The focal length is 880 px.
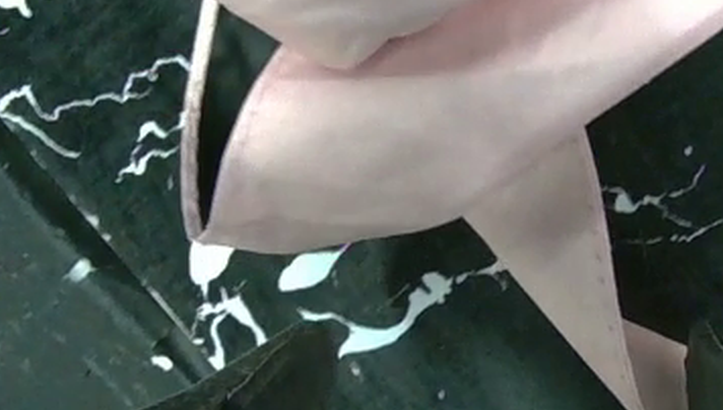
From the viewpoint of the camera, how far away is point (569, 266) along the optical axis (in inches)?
5.91

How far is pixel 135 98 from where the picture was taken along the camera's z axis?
186 mm

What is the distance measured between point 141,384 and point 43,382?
2.6cm

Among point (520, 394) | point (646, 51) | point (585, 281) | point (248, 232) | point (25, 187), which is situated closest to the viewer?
point (646, 51)

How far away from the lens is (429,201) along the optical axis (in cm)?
12.0

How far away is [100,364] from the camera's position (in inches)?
8.54

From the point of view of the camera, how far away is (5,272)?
0.219 m

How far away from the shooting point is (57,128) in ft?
0.642

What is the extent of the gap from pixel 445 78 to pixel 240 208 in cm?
3.3

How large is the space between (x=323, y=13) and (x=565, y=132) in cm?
3.5

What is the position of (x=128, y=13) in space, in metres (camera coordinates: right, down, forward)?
(-0.042, -0.036, 0.180)

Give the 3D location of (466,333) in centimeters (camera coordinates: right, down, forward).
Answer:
(2.1, 2.5, 17.2)

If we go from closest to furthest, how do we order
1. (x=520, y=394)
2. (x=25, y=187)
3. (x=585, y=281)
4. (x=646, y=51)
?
(x=646, y=51) → (x=585, y=281) → (x=520, y=394) → (x=25, y=187)

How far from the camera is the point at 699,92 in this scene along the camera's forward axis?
139 mm

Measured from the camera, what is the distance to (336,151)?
116 mm

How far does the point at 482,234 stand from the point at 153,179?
70 mm

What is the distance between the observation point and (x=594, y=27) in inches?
4.18

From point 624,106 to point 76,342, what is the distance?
13.8cm

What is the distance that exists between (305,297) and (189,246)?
2.6cm

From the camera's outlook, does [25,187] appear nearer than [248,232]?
No

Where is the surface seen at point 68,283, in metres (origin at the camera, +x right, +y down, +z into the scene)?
(-0.063, 0.018, 0.213)

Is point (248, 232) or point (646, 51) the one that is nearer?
point (646, 51)

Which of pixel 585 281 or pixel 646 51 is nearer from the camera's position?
pixel 646 51
